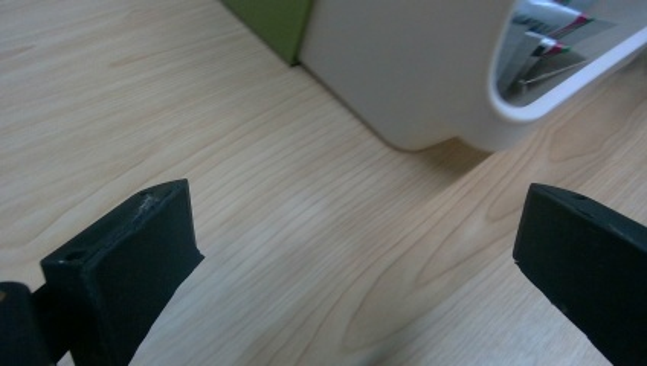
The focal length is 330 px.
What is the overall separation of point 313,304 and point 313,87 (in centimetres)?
13.3

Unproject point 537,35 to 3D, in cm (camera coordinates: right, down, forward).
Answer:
(9.4, -6.5, 14.5)

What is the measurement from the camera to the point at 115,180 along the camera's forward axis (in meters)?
0.164

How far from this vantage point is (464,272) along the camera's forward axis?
0.456 feet

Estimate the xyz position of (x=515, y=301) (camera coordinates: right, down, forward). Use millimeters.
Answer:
(77, 47, 132)

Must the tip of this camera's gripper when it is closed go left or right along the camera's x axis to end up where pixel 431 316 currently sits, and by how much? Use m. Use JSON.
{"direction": "right", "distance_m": 0.032}

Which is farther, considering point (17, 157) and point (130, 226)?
point (17, 157)

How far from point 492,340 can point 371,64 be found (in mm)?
126

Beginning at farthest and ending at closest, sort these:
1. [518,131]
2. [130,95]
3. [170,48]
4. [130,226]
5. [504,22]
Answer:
[170,48] > [130,95] > [518,131] > [504,22] > [130,226]

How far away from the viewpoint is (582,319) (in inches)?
2.52

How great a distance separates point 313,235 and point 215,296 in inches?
1.85

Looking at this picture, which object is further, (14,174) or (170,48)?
(170,48)

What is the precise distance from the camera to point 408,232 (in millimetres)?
149

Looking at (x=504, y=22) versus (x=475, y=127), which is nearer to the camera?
(x=504, y=22)

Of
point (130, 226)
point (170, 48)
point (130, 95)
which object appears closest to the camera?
point (130, 226)

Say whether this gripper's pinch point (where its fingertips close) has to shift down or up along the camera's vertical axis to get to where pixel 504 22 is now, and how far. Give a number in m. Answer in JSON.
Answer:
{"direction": "up", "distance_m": 0.054}

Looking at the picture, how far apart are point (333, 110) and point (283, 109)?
0.098ft

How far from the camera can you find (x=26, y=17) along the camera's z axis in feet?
0.818

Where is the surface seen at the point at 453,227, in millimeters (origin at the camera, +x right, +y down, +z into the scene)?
(60, 20, 151)

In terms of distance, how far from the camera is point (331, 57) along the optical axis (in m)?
0.181

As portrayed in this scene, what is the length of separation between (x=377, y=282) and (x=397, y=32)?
102mm

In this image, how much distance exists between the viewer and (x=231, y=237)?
147 millimetres

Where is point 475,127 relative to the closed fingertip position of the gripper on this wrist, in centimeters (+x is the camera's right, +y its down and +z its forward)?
(4.7, -2.8, 1.0)

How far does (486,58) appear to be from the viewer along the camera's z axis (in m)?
0.106

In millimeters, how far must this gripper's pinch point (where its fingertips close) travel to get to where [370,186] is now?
53

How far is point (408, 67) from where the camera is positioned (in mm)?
138

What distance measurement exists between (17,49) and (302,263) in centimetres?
25.2
